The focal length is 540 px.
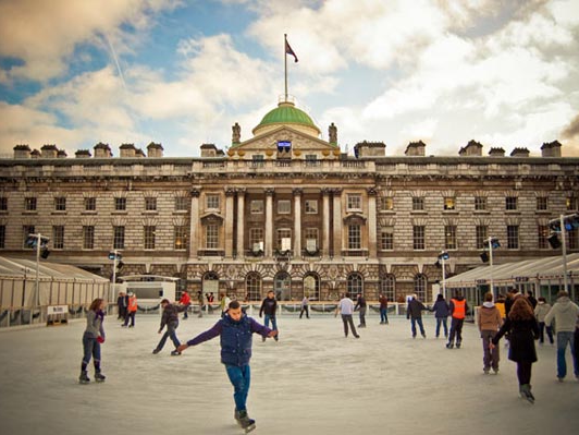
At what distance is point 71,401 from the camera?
890cm

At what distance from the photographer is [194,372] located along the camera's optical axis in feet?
39.9

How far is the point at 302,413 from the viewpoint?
804cm

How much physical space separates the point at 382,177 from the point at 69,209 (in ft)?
96.6

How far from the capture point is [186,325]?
2770 cm

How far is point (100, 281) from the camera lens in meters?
38.8

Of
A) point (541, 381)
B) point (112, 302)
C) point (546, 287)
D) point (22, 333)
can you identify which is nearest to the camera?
point (541, 381)

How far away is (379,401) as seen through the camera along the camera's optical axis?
8912 millimetres

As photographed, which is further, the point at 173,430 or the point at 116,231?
the point at 116,231

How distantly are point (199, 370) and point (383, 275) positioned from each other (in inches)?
1502

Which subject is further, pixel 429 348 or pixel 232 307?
pixel 429 348

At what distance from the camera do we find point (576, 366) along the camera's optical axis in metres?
10.5

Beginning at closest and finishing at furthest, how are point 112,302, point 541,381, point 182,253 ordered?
point 541,381, point 112,302, point 182,253

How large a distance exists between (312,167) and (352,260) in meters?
9.16

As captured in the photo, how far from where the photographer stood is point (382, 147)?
179 feet

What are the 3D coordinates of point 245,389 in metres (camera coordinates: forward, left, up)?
(7.47, 0.61, -2.37)

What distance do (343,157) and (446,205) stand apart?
442 inches

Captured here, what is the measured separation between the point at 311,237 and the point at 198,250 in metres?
10.4

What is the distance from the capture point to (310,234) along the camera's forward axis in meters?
50.3

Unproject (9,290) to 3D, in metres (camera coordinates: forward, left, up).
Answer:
(26.55, 13.75, -3.58)

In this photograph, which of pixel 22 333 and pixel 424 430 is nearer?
pixel 424 430

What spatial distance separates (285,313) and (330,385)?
105 ft

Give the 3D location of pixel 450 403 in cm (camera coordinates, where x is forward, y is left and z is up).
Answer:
(878, -260, -301)
